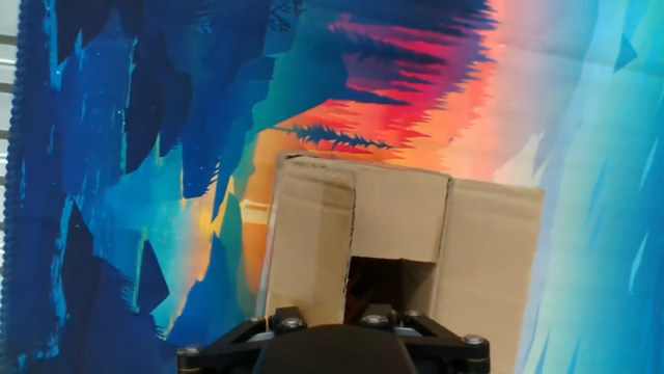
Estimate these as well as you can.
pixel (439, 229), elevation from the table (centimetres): 15
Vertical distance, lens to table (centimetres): 43
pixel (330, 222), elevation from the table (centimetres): 20
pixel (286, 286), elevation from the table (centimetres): 20
